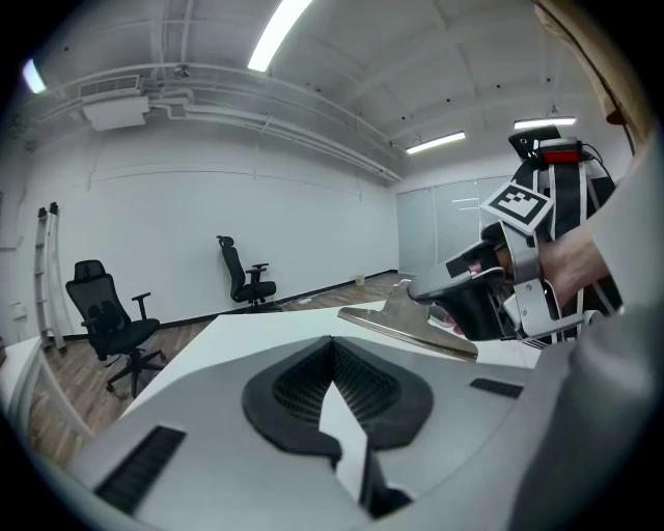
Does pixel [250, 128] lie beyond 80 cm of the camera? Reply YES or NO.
YES
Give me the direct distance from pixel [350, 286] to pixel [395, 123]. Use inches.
around 153.1 in
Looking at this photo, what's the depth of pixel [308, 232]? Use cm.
around 275.8 cm
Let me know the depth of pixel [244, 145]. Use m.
around 1.889 m
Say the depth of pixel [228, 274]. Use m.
around 1.955 m
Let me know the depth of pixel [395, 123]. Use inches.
around 106.3 in
